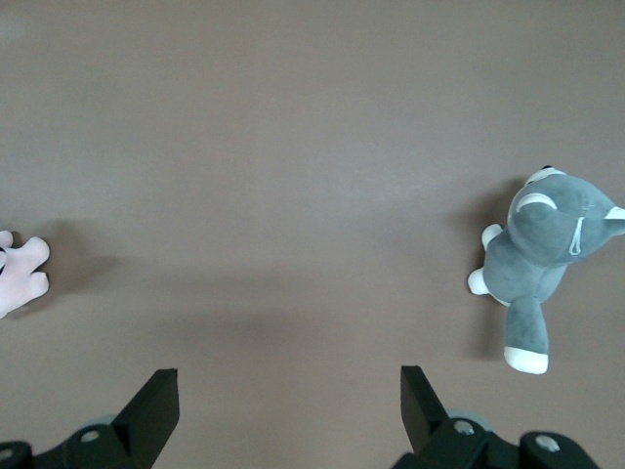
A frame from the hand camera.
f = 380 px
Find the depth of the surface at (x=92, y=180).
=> The surface at (x=92, y=180) has a depth from the camera of 0.598m.
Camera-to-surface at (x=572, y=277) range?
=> Relative to the camera, the surface at (x=572, y=277) sits at a depth of 0.592m.
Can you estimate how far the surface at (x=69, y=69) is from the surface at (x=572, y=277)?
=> Going straight from the surface at (x=572, y=277) to the surface at (x=69, y=69) covers 0.860m.
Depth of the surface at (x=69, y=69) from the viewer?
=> Seen from the camera, the surface at (x=69, y=69) lies at a depth of 0.591m.
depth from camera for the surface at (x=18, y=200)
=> The camera sees the surface at (x=18, y=200) at a depth of 0.601m.
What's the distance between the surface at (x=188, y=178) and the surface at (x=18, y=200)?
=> The vector from the surface at (x=188, y=178) to the surface at (x=18, y=200) has a length of 0.280m.
